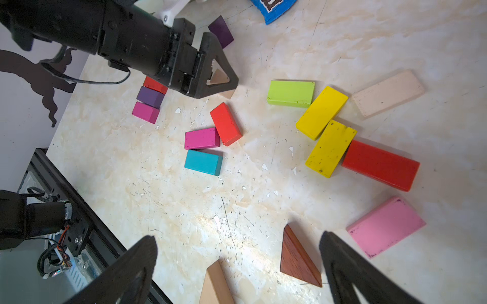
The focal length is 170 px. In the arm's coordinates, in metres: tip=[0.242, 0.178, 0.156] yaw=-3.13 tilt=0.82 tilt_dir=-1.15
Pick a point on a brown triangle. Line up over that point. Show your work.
Brown triangle: at (298, 260)
Spot straight below the gripper: (281, 216)
Gap right in the image ~ 0.021 m
Gap up in the image ~ -0.036 m
Image right, in the arm's axes = (cos(yaw), sin(yaw)) = (cos(-3.13), sin(-3.13)) = (-1.000, -0.012)
Image up, in the arm's axes = (-sin(yaw), cos(yaw)) = (0.012, -1.000)
Move = gap right * image right + gap up * image up = 0.021 * (-1.000, -0.012) + (-0.036) * (0.012, -1.000) = (-0.021, 0.036) m
Goal = tip + move = (0.242, 0.178) + (-0.021, 0.036) = (0.221, 0.214) m
Distance to move = sqrt((-0.021)**2 + 0.036**2) = 0.042 m
Lined up to begin with (within 0.02 m)? 0.042 >= 0.02, so no
